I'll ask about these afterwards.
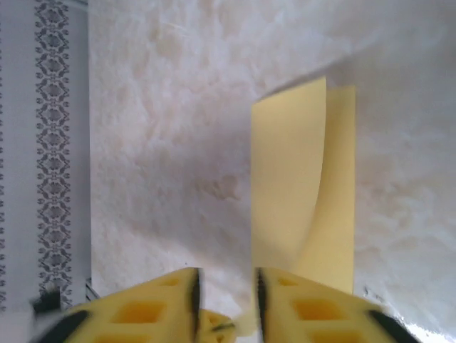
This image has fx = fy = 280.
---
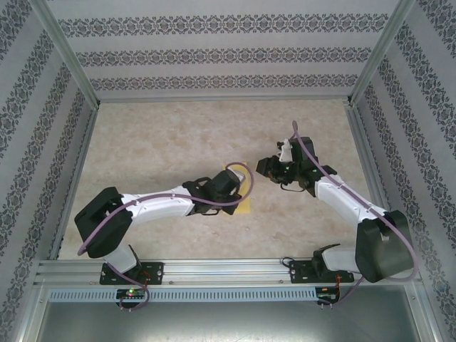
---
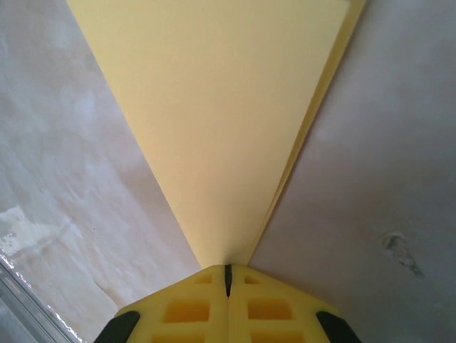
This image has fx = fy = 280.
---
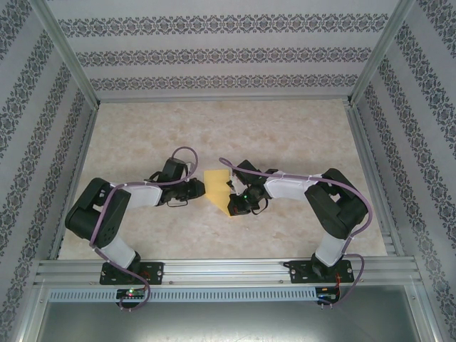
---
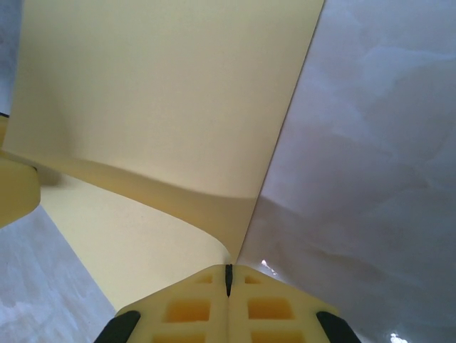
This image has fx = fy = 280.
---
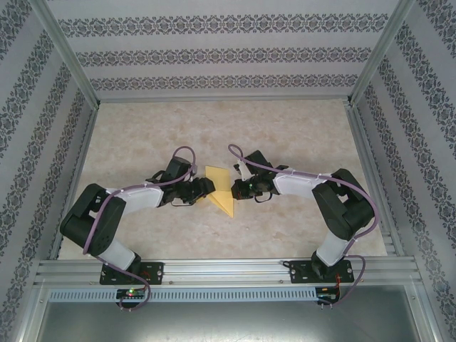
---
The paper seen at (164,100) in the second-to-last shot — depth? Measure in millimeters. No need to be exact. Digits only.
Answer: 121
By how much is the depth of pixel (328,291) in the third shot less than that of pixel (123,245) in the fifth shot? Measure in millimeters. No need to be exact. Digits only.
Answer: 69
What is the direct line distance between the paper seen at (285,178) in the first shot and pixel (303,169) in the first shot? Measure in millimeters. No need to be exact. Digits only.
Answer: 19
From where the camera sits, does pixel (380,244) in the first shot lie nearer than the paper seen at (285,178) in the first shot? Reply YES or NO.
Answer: YES
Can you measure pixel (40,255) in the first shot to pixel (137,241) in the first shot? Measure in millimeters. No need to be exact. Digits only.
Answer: 360
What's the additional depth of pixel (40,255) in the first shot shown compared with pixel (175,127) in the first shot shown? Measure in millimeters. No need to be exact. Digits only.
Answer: 290
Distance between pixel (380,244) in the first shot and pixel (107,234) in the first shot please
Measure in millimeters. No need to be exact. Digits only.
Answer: 550
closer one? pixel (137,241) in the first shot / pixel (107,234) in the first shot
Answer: pixel (137,241) in the first shot
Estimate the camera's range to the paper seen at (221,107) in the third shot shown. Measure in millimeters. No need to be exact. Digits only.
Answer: 72
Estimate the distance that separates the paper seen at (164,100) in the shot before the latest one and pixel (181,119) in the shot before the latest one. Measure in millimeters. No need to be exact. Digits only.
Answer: 12
